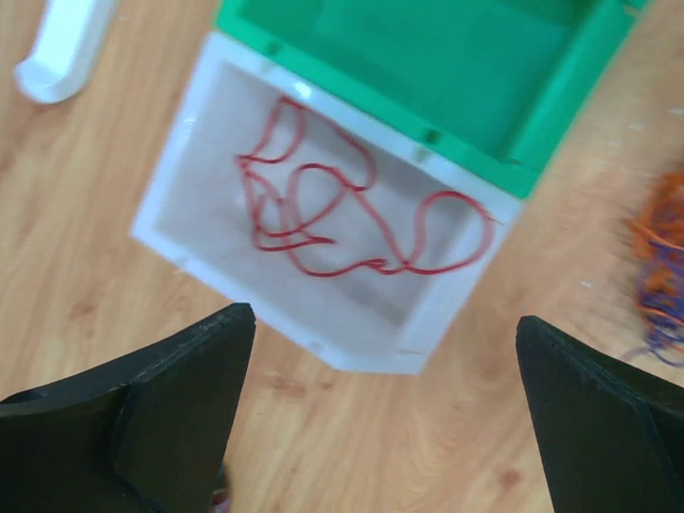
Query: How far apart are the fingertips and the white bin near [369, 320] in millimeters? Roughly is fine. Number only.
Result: 155
